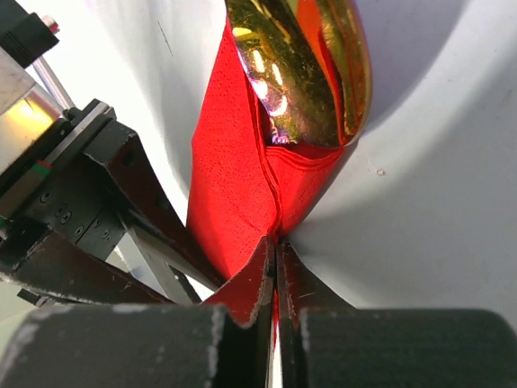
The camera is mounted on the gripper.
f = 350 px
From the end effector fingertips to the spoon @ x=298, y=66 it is eight centimetres.
